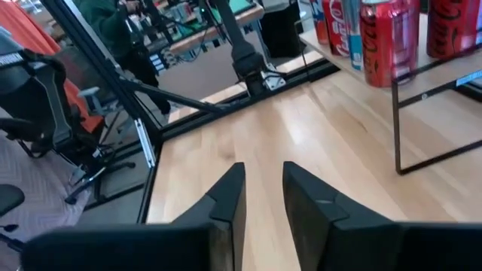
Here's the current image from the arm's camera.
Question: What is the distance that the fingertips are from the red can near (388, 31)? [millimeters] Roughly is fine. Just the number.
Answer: 288

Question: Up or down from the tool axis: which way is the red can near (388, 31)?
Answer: up

